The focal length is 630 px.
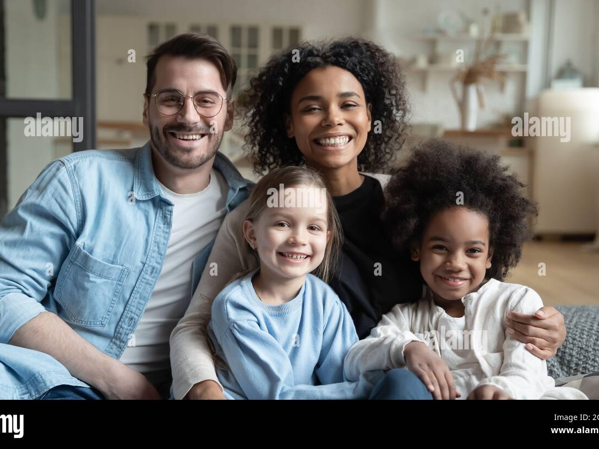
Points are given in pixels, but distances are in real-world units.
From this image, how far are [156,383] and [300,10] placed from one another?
5.72 m

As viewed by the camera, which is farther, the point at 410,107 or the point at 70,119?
the point at 70,119

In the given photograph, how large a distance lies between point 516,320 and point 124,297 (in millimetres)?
816

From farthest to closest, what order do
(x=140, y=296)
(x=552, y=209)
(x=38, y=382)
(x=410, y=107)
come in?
(x=552, y=209) > (x=410, y=107) > (x=140, y=296) > (x=38, y=382)

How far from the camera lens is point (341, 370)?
1260 millimetres

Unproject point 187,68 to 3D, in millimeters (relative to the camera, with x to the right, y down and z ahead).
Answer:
(-251, -349, 1415)

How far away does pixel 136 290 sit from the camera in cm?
138

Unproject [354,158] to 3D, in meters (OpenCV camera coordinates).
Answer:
(0.13, -0.15, 1.48)

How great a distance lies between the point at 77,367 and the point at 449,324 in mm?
754

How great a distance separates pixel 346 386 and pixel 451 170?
20.6 inches

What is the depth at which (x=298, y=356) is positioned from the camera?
4.01ft

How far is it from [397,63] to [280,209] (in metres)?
0.67

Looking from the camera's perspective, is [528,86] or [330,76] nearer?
[330,76]

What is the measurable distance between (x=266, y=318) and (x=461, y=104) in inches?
200

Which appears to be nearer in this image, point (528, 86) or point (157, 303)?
point (157, 303)

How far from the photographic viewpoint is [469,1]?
6348 millimetres

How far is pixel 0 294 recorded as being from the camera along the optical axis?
4.16ft

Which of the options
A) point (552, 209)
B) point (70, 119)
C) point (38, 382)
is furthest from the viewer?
point (552, 209)

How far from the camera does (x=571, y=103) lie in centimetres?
555

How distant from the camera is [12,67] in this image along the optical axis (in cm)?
243

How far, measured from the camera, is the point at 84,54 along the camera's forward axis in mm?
2044

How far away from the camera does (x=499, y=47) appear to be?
626cm

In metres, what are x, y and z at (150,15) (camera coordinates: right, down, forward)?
(-1.51, -2.12, 6.43)
